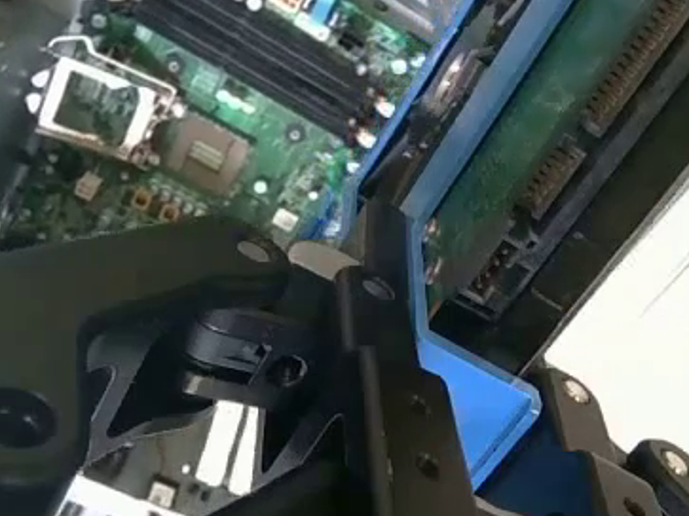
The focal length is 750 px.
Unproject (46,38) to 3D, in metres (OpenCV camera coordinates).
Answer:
(-0.153, -0.113, 0.406)

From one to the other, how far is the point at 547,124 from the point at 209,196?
351 millimetres

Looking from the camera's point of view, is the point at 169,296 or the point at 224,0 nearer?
the point at 169,296

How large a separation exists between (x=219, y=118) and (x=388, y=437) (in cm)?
38.2

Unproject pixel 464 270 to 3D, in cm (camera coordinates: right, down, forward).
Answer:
(2.3, 0.2, 14.1)

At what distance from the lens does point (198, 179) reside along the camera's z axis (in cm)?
46.0

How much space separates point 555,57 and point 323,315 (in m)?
0.07

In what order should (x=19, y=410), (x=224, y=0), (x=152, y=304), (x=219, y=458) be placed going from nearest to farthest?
(x=19, y=410), (x=152, y=304), (x=224, y=0), (x=219, y=458)

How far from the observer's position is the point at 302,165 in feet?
1.49

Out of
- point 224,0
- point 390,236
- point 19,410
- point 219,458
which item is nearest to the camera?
point 19,410

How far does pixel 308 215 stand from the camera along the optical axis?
468 mm

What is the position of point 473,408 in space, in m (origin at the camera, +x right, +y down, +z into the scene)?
(0.021, 0.025, 0.120)

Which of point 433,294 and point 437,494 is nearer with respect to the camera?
point 437,494

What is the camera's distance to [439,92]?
190 mm

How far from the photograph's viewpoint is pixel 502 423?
121 millimetres

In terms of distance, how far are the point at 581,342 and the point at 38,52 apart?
0.38 m

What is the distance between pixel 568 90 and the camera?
13.4 centimetres

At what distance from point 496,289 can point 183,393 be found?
0.205 feet

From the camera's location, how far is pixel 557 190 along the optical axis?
132 mm

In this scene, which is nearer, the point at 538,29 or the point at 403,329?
the point at 403,329

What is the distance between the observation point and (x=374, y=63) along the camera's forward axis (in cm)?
42.0

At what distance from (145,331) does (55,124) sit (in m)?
0.38

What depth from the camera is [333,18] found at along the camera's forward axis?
1.326 ft
